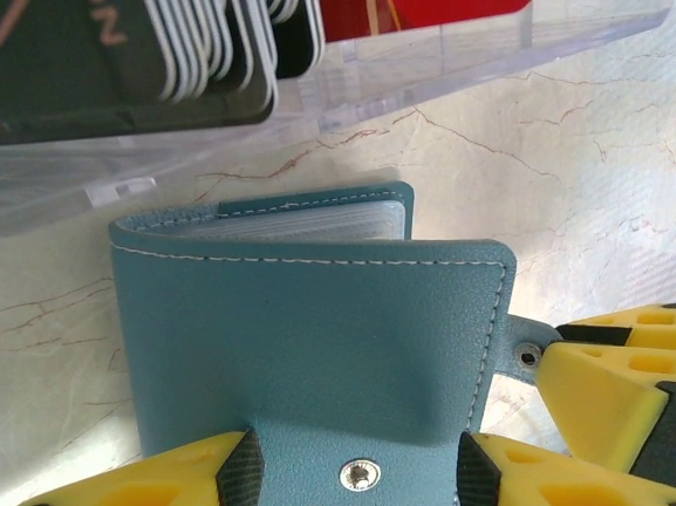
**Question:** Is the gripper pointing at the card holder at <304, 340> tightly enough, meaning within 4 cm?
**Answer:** Yes.

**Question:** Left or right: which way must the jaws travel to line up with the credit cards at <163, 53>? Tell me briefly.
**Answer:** The credit cards at <163, 53>? left.

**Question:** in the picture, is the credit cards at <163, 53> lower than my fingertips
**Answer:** No.

